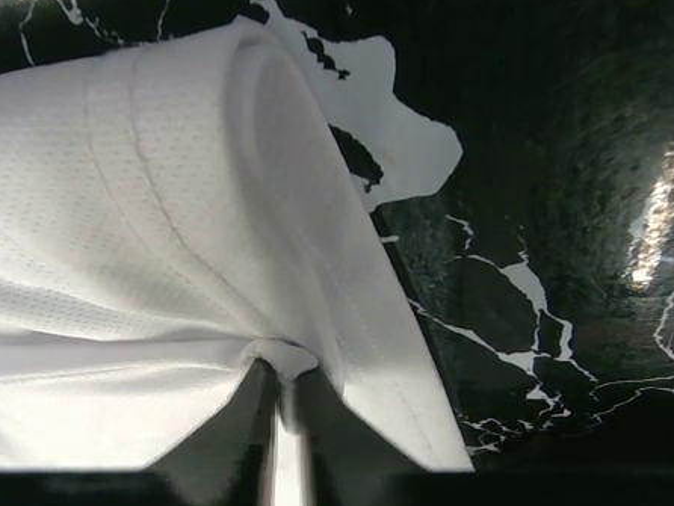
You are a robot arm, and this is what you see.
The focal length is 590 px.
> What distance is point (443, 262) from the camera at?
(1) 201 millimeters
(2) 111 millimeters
2
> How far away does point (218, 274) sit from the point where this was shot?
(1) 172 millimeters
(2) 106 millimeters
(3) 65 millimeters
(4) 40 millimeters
2
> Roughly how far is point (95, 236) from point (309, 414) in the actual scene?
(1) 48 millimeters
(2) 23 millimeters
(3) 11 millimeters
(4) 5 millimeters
1
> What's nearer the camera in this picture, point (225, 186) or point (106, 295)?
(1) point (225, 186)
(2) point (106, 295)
1
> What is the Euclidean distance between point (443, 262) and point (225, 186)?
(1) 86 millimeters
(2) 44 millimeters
2
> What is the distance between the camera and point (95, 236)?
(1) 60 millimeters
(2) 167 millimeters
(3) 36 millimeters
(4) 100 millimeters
4
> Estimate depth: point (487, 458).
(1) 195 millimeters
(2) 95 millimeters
1
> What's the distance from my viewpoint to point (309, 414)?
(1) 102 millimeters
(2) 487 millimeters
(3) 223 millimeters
1
